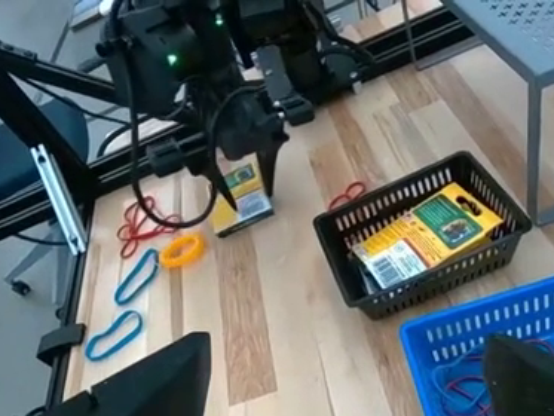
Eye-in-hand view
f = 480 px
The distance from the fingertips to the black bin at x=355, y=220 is 0.353 m.
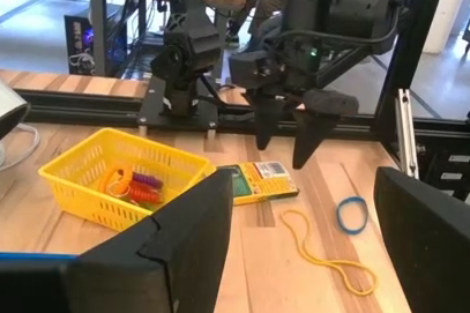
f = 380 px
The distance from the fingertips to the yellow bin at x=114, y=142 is 0.431 m.
